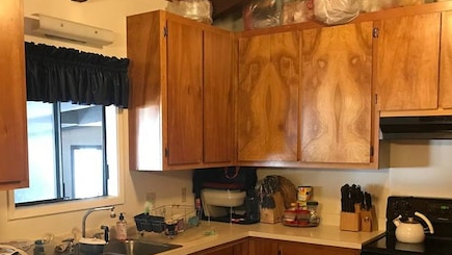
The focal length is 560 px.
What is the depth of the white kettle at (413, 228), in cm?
350.6
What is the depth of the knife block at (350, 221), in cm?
379.7
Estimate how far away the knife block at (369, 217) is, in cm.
379.5
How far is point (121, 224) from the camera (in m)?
3.443
